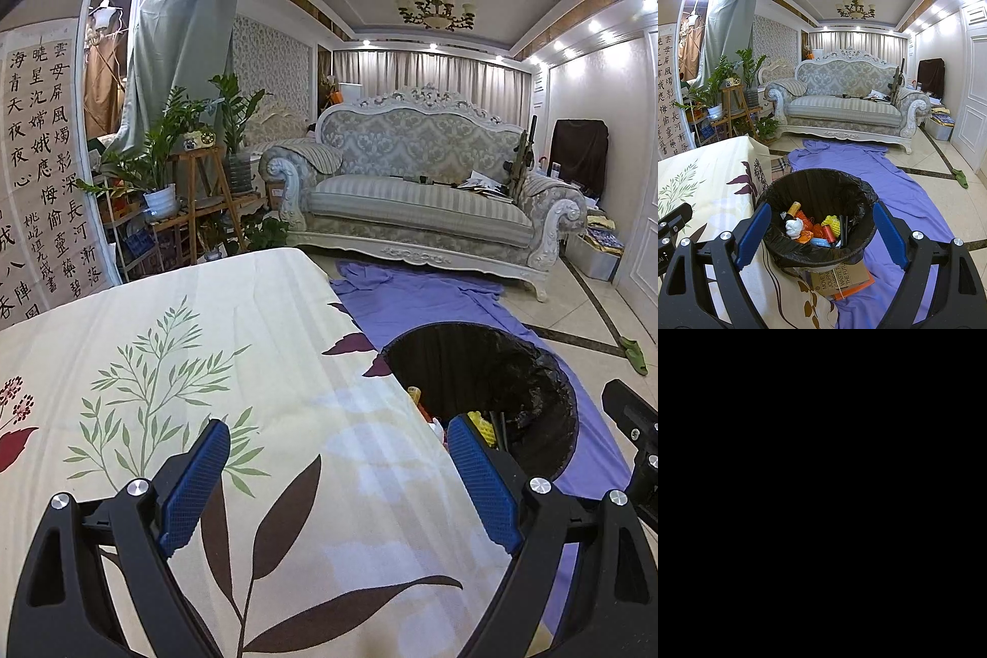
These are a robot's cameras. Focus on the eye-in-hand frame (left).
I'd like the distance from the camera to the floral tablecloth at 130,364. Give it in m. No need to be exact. Roughly 0.27 metres.
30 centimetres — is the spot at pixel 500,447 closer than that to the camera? no
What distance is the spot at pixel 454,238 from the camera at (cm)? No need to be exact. Approximately 153 centimetres.
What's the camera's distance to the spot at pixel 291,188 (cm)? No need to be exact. Roughly 164 centimetres from the viewpoint.
